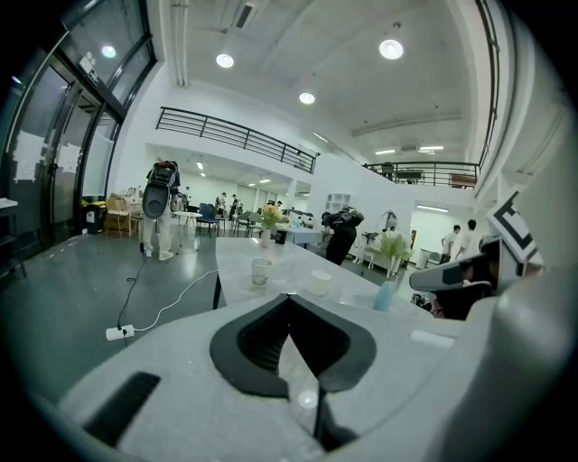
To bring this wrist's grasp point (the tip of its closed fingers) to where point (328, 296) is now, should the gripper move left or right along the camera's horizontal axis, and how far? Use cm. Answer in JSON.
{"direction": "right", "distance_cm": 13.6}

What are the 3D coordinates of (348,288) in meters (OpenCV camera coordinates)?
(0.260, 0.272, 0.547)

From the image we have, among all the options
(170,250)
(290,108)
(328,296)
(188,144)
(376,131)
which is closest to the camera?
(328,296)

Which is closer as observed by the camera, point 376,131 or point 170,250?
point 170,250

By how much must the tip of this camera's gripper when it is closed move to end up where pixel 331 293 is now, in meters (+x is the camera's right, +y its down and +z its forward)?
(0.157, 0.206, 0.376)

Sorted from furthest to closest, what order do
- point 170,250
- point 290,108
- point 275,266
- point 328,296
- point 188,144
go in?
point 290,108 → point 188,144 → point 170,250 → point 275,266 → point 328,296

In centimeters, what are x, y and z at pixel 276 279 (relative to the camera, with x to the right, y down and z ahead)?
(-5.0, 21.0, 52.4)

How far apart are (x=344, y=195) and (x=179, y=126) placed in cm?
573.7

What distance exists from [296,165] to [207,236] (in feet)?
14.513

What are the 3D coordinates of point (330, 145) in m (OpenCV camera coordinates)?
(2.126, -4.259, 6.376)

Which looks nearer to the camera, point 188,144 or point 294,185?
point 188,144

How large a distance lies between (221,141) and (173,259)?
396.5 centimetres

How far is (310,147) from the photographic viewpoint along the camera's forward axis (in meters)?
5.830

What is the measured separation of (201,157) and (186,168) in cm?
140.6

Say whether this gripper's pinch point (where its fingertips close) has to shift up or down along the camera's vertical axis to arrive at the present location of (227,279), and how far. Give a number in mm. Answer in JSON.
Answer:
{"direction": "down", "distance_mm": 134}

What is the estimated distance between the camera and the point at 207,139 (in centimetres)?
350.8

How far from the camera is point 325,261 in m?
0.872

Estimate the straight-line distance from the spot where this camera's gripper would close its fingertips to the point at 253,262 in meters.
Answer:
0.372

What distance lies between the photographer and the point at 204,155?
3781mm

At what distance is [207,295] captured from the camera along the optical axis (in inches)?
48.24

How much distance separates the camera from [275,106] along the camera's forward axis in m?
4.330

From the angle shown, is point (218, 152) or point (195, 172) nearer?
point (218, 152)

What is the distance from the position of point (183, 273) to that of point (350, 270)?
3.103 meters

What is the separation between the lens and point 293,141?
5.254 m

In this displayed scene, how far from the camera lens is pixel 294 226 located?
2.296m

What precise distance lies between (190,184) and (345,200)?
5.997 meters

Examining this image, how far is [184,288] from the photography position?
3.947 ft
